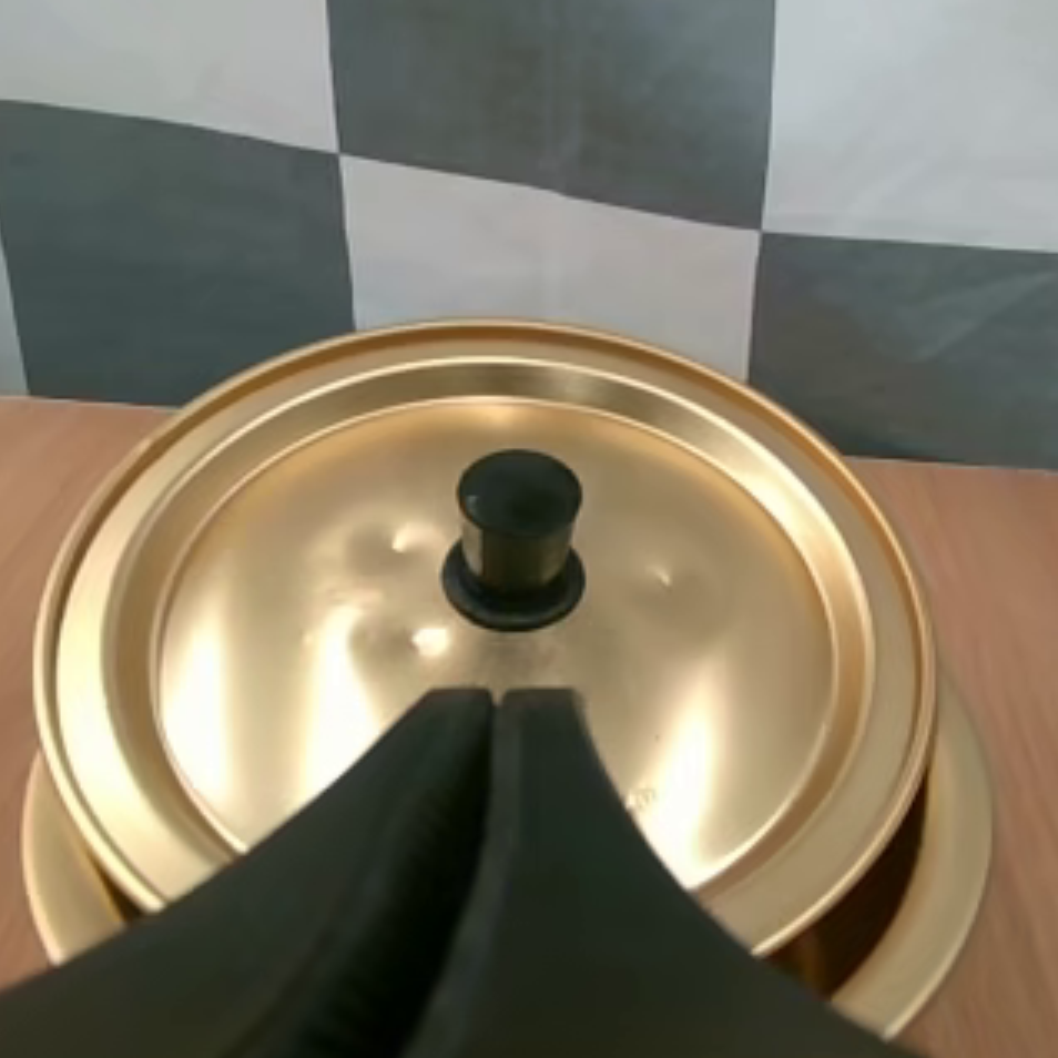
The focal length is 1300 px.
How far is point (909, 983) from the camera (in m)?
0.192
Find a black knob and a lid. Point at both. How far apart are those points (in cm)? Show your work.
Black knob: pixel (510, 573), depth ≈ 23.8 cm
Lid: pixel (400, 514), depth ≈ 27.0 cm
Gap in the image plane ≈ 2.7 cm
Depth gap = 27.0 - 23.8 = 3.2 cm
Total distance = √(gap in the image plane² + depth gap²) = √(2.7² + 3.2²) = 4.2 cm
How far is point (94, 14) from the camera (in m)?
0.470
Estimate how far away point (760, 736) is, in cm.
23.8
